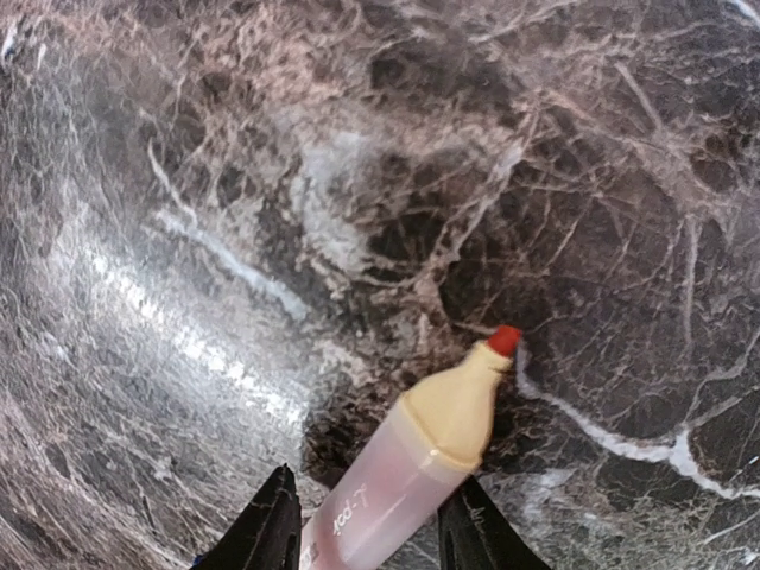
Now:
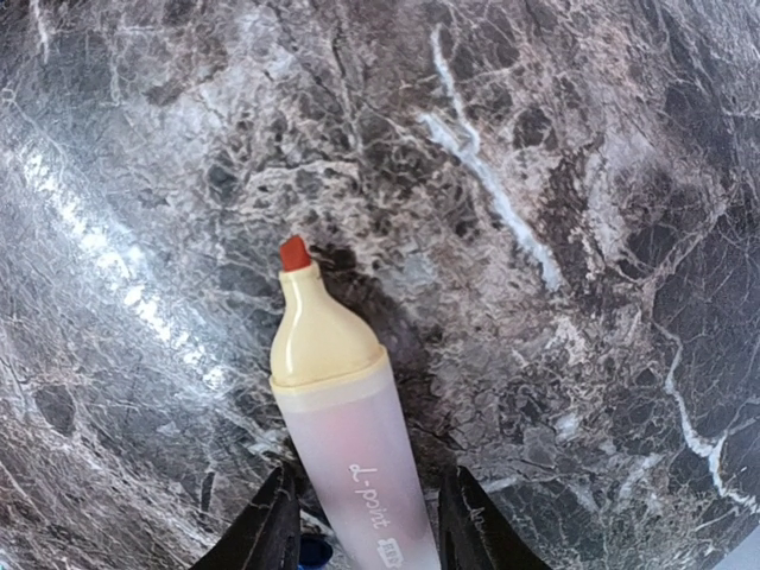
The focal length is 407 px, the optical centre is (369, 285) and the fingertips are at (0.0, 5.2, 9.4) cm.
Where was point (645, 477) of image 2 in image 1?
[558, 497]
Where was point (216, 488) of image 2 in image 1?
[151, 509]
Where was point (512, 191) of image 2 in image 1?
[231, 245]
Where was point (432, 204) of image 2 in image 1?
[182, 277]
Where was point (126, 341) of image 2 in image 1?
[73, 407]
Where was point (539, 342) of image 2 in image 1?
[311, 369]
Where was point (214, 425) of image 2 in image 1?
[131, 459]
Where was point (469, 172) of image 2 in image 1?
[196, 243]
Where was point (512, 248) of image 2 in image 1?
[248, 292]
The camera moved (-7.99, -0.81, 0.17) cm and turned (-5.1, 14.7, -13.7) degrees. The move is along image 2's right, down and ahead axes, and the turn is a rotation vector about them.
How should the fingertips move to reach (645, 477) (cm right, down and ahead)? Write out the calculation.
Same point in image 1: (558, 497)
Lens distortion: too large to triangulate
Depth by eye ≈ 10.3 cm
Right of the camera ≈ 9.2 cm
Down from the camera ≈ 6.4 cm
Offset = (right, down, depth) − fingertips = (9.2, 6.4, 10.3) − (0.0, 5.2, 9.4) = (9.2, 1.2, 0.9) cm
Between the fingers? no
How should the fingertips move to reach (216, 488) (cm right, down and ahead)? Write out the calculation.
Same point in image 1: (151, 509)
Lens distortion: too large to triangulate
Depth by eye ≈ 9.4 cm
Right of the camera ≈ -4.1 cm
Down from the camera ≈ 5.4 cm
Offset = (right, down, depth) − fingertips = (-4.1, 5.4, 9.4) − (0.0, 5.2, 9.4) = (-4.1, 0.2, 0.0) cm
Between the fingers? maybe
